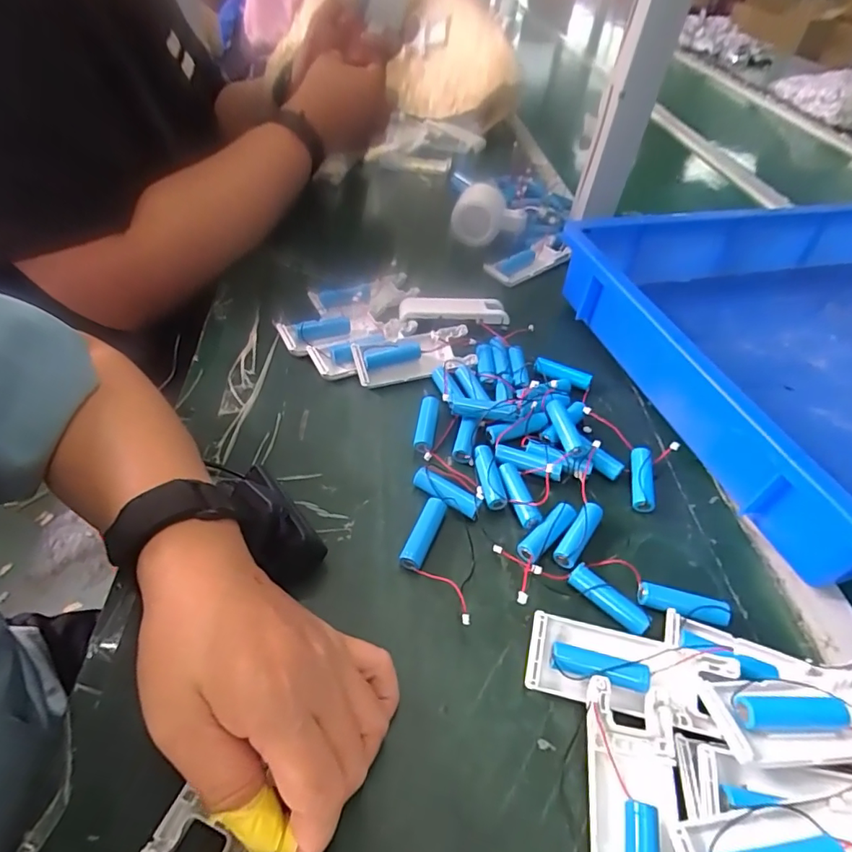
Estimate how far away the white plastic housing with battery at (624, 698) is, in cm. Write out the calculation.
Endpoints: (523, 680), (717, 730)
Real span ≈ 10.7 cm
Apparent span = √((717 - 523)² + (730 - 680)²) = 200 px
Focal length ≈ 500 px
Depth = focal length × real span / apparent span = 500 × 10.7 / 200 = 26.8 cm
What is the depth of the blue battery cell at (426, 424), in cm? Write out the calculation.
Endpoints: (431, 395), (421, 452)
Real span ≈ 4.5 cm
Apparent span = √((431 - 421)² + (452 - 395)²) = 58 px
Depth = focal length × real span / apparent span = 500 × 4.5 / 58 = 38.8 cm
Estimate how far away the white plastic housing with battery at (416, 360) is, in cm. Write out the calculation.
Endpoints: (351, 353), (467, 331)
Real span ≈ 10.3 cm
Apparent span = √((467 - 351)² + (353 - 331)²) = 118 px
Depth = focal length × real span / apparent span = 500 × 10.3 / 118 = 43.6 cm
